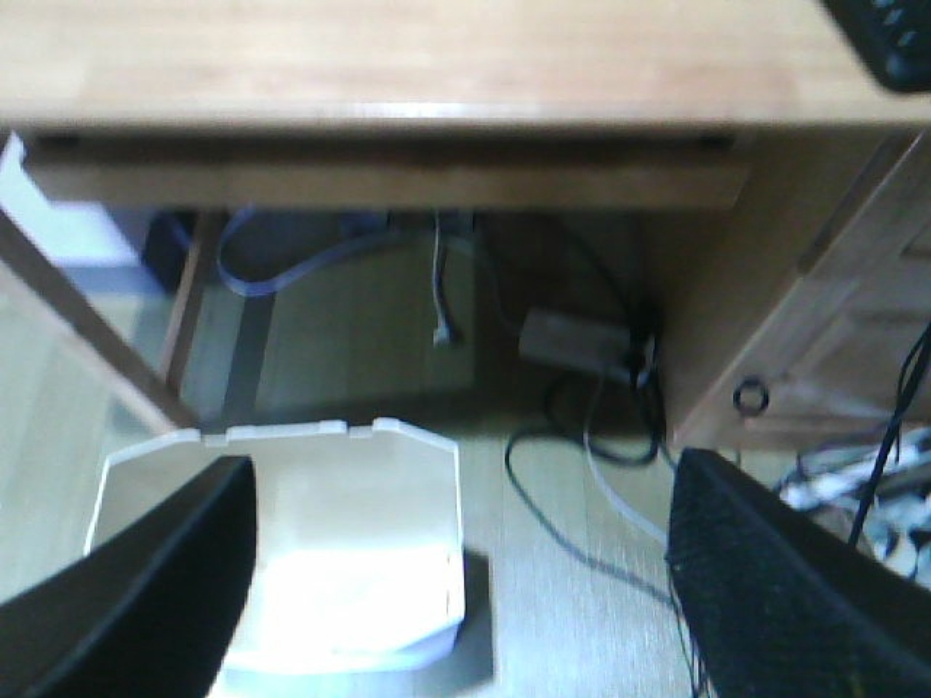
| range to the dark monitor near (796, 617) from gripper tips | 5.4 cm |
